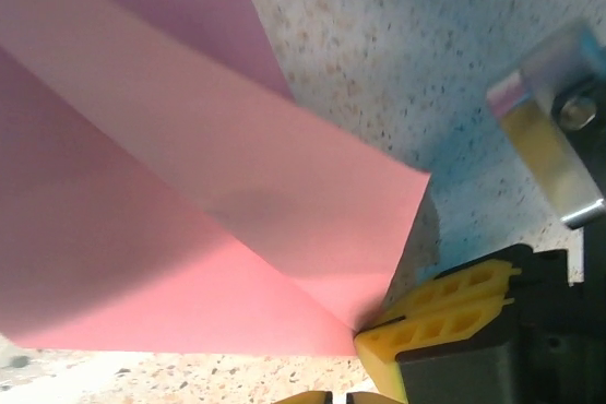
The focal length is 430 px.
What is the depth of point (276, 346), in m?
0.148
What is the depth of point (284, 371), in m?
0.153
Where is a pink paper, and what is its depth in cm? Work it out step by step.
Pixel: (102, 261)
Edge pixels: (47, 347), (172, 190)
Size in pixels = sqrt((172 - 47)^2 + (347 - 190)^2) = 201 px
Real size ≈ 5.2 cm
Distance = focal length * real size / size in pixels = 430 * 5.2 / 201 = 11.1 cm
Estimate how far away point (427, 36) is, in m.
0.143
